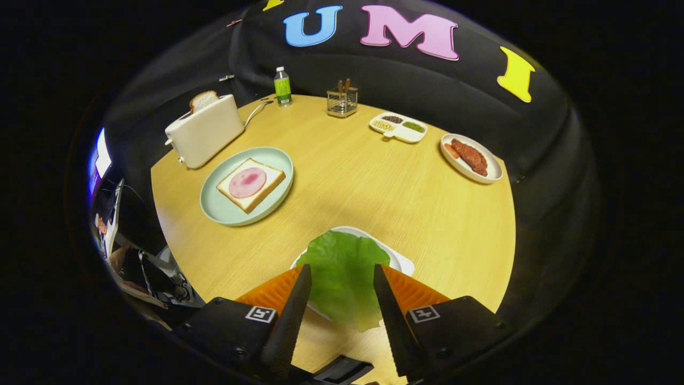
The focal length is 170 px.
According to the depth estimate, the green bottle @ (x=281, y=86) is fifty-one centimetres from the camera.
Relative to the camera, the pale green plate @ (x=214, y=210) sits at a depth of twenty-six centimetres.
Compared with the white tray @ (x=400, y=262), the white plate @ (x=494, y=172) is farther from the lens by thirteen centimetres.
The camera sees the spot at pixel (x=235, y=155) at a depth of thirty-three centimetres.
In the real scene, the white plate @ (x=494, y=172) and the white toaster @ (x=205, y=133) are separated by seventy-seven centimetres, point to point.
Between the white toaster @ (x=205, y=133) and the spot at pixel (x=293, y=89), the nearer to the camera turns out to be the white toaster @ (x=205, y=133).
